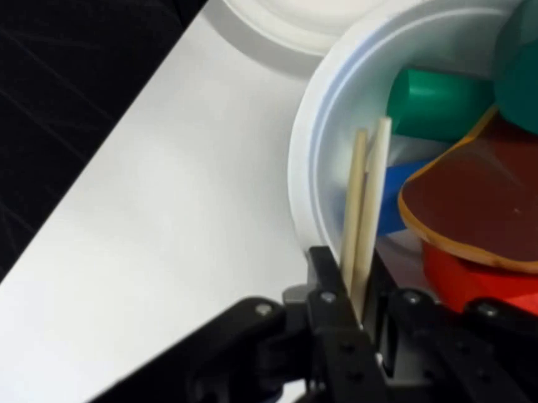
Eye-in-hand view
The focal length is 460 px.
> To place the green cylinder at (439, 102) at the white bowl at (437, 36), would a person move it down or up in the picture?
up
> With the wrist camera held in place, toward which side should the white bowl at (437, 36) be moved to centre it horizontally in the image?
left
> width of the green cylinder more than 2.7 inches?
no
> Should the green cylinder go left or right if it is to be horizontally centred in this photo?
left
